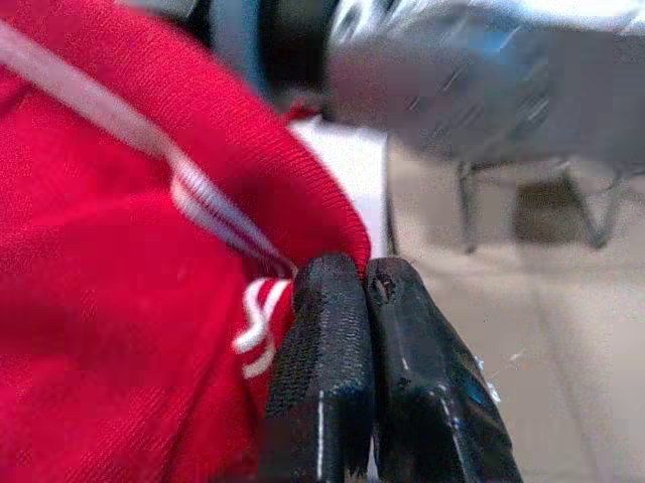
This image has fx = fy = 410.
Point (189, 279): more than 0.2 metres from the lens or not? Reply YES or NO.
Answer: NO.
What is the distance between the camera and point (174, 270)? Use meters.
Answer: Maybe 0.104 metres.
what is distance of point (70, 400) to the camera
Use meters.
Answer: Looks like 0.086 metres.
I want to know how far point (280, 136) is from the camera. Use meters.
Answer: Depth: 0.094 metres.
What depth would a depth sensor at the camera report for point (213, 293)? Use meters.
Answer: Depth: 0.106 metres.
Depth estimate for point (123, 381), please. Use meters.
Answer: It's 0.089 metres away.
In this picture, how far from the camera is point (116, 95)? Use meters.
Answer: Its depth is about 0.103 metres.
